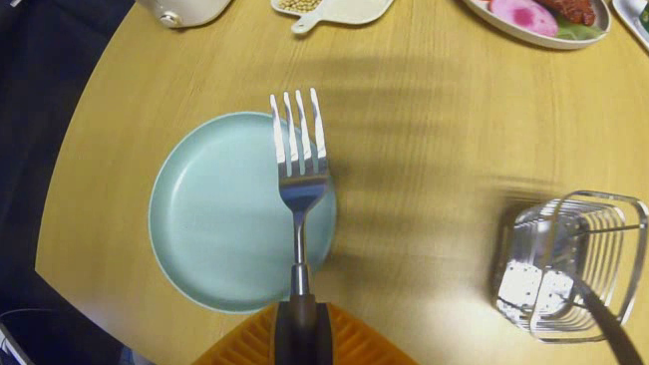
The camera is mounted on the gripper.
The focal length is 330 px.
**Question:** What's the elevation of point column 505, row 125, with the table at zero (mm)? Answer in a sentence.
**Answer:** Its height is 0 mm.

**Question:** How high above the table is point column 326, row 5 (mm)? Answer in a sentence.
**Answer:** It's 15 mm up.

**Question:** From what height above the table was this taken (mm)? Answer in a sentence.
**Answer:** It's 279 mm up.

